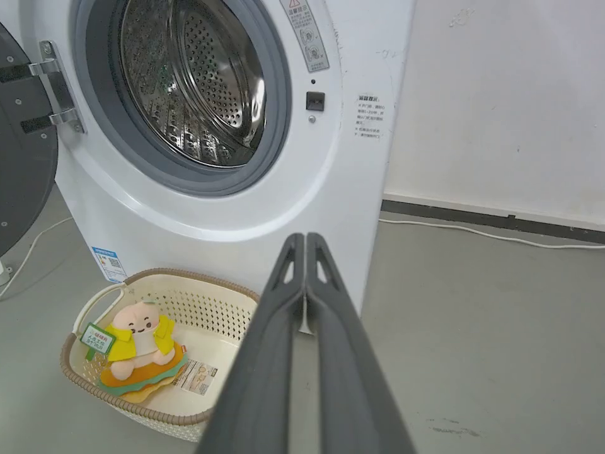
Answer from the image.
Input: Of point (69,205) and point (392,168), which lies nearer to the camera?
Output: Point (69,205).
Input: How far off is point (103,198) from whoever took this picture?
Output: 56.1 cm.
Input: Determine whether point (469,397) or point (522,270) is closer to the camera.
Output: Point (469,397).
Input: Using depth, how far is point (69,205) from point (103,198)?
Output: 10.7 cm.
Input: Looking at this photo, what's the depth of point (589,115)?
Output: 71.6 cm.
